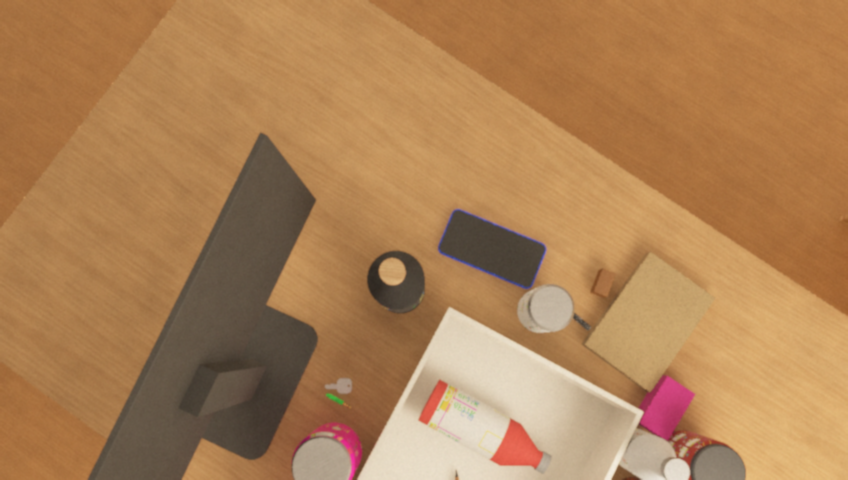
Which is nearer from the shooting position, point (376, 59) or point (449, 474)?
point (449, 474)

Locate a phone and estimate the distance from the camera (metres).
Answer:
(492, 248), 1.164 metres

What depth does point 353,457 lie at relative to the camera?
1.007 m

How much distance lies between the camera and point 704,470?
0.988 meters

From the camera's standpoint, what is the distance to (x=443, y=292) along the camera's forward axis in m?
1.163

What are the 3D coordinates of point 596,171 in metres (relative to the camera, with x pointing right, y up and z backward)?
(0.274, 0.109, -1.189)

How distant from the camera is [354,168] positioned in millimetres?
1190

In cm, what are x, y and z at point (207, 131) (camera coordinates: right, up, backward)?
(-34.6, 17.4, -119.8)

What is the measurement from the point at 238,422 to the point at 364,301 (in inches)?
10.29

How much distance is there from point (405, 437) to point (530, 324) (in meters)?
0.259

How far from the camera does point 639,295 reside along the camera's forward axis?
113.6 cm

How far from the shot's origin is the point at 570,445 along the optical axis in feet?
3.704

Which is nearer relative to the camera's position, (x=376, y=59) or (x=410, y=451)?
(x=410, y=451)

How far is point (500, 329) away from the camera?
1.155m

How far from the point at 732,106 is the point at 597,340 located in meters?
0.983

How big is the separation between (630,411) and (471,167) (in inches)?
17.25

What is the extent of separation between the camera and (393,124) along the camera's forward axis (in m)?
1.199

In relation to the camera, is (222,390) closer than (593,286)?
Yes
